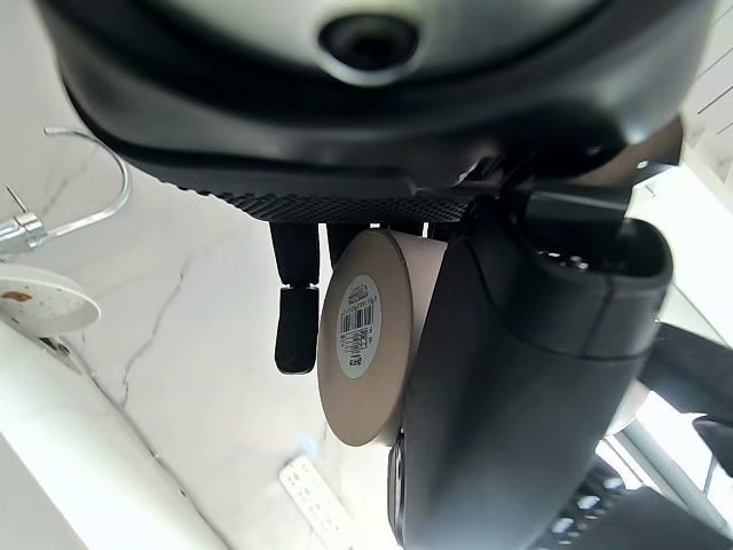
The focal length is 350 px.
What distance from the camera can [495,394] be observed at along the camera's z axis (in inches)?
2.55

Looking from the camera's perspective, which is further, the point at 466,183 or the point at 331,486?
the point at 331,486

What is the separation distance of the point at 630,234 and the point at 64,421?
0.46m

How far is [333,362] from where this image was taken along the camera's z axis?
11.7cm

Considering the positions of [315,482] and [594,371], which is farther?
[315,482]

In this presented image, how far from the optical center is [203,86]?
4.7 centimetres

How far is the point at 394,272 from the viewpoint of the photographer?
94 millimetres

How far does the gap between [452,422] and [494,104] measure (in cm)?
5.7

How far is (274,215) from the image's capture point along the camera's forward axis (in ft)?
0.33

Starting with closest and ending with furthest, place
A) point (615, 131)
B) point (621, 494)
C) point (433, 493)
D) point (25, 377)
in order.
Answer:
point (615, 131) < point (433, 493) < point (621, 494) < point (25, 377)

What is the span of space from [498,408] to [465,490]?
0.02 meters

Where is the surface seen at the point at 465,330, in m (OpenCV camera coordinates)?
(0.016, 0.008, 0.066)

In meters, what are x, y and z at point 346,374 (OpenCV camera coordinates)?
(-0.012, 0.027, 0.108)

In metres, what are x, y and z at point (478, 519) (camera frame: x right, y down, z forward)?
(0.021, 0.050, 0.075)

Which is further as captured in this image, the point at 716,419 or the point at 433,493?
the point at 716,419

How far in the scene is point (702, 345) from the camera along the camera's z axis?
118 mm

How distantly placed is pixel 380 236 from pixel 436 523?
0.07 m

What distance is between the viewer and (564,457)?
0.219 feet

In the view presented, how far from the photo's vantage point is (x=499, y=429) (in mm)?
67

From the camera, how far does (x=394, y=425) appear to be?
88 millimetres

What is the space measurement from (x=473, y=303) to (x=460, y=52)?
39 mm

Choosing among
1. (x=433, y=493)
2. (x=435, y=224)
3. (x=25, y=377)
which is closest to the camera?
(x=433, y=493)

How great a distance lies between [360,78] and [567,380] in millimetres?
59
